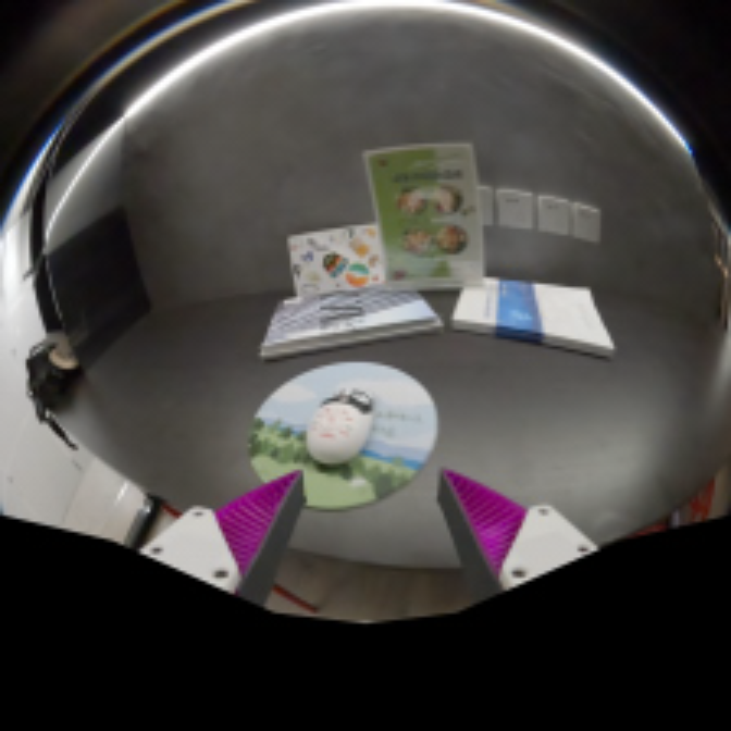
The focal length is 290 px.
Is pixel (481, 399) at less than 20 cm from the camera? no
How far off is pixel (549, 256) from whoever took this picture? About 54.5 cm from the camera.
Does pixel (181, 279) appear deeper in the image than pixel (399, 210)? yes
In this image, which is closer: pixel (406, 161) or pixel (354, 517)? It's pixel (354, 517).
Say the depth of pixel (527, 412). Depth: 29.5 cm.
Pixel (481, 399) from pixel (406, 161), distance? It comes to 45.1 cm.
